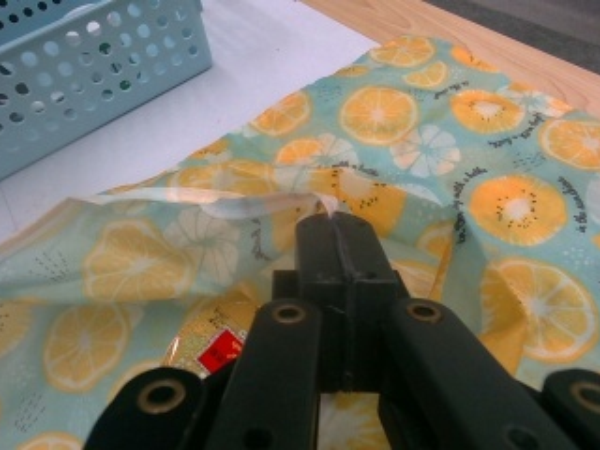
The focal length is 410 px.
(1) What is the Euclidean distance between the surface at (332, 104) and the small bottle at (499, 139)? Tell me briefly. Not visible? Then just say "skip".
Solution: skip
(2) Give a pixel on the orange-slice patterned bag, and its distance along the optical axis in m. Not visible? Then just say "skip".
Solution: (507, 188), 0.229 m
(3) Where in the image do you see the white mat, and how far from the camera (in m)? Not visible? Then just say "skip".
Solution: (254, 57), 0.340 m
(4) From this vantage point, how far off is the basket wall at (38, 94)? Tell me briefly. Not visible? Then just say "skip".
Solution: The basket wall at (38, 94) is at a depth of 0.266 m.
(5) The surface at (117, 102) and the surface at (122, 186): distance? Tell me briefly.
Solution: The Euclidean distance from the surface at (117, 102) to the surface at (122, 186) measures 0.077 m.
